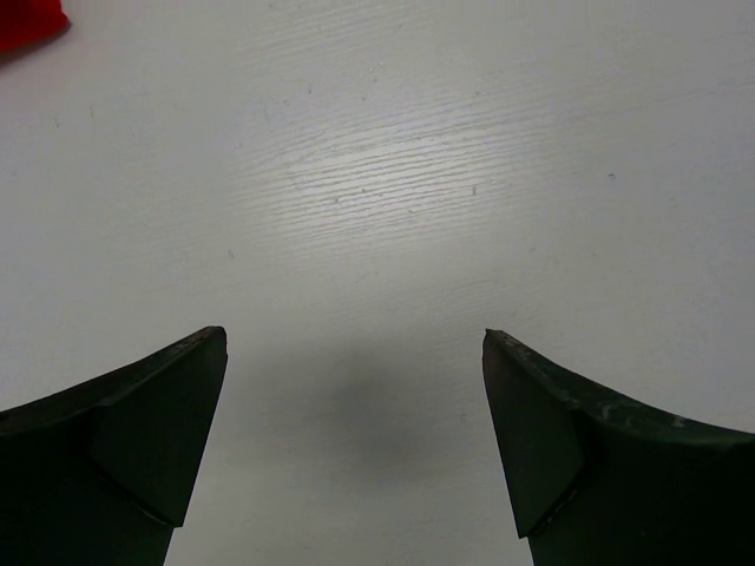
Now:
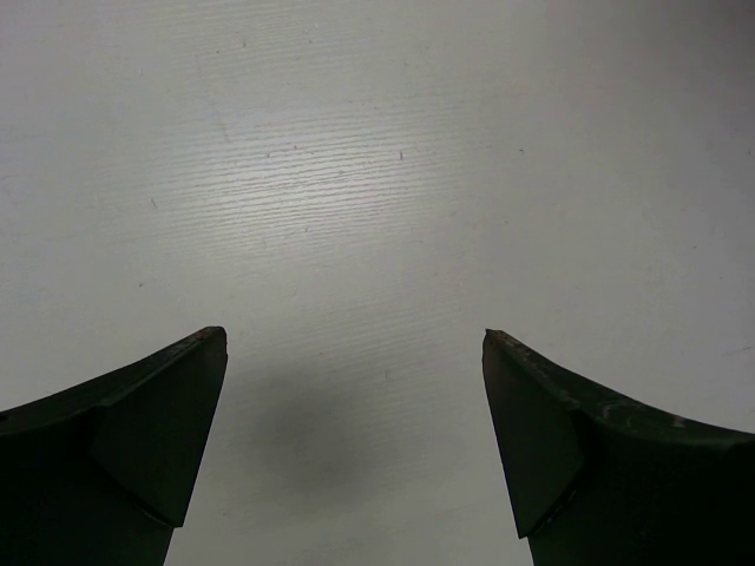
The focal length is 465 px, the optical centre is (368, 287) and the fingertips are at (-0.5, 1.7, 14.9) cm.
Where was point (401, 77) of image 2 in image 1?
[474, 106]
